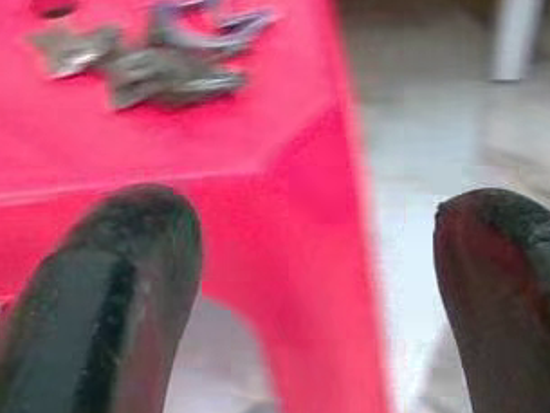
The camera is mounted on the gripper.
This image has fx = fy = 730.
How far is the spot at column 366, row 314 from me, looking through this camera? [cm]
About 34.1 centimeters.
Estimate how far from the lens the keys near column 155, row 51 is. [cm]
The camera is 30.7 centimeters from the keys near column 155, row 51.
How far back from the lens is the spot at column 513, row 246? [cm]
7.6 centimeters, roughly.
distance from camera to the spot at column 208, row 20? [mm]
Depth: 331 millimeters.
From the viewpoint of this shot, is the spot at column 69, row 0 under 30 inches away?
Yes.
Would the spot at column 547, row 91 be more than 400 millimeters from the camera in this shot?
Yes.
